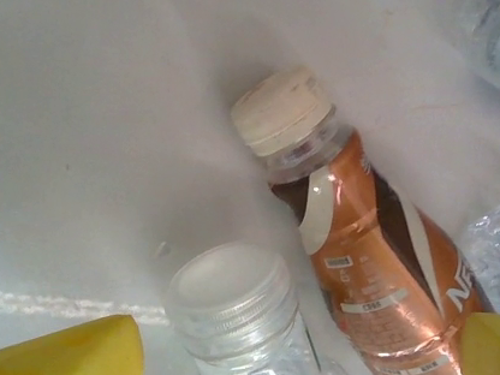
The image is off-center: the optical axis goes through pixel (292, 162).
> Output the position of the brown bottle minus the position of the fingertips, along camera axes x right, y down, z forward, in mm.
(35, 8, 68)
